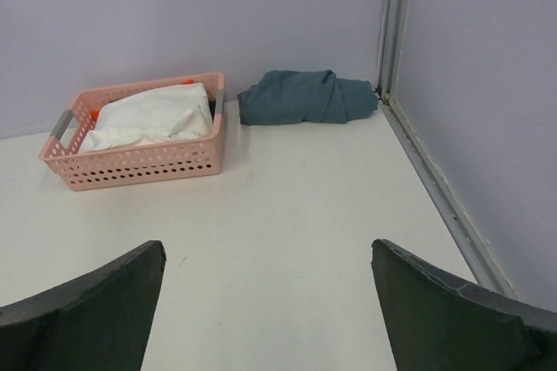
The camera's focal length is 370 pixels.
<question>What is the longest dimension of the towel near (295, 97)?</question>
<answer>Estimated 10.3 in.</answer>
